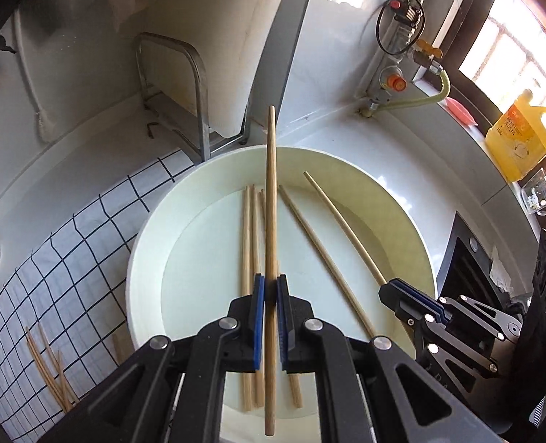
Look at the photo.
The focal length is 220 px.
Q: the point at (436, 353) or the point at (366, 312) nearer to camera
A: The point at (436, 353).
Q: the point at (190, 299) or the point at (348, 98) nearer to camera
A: The point at (190, 299).
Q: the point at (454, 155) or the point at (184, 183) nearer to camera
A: The point at (184, 183).
